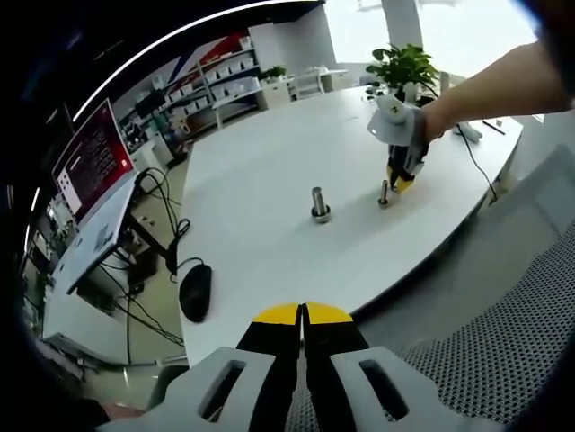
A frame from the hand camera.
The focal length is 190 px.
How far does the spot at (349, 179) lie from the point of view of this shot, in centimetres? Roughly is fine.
Looks like 42 cm.
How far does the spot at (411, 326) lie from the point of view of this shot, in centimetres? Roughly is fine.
Looks like 20 cm.
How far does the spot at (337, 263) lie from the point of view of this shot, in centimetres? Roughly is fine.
Looks like 29 cm.
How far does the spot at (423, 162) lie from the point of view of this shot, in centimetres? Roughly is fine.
Looks like 26 cm.
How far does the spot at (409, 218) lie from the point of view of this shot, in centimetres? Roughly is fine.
Looks like 31 cm.
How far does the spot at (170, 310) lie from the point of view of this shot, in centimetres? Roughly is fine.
Looks like 112 cm.
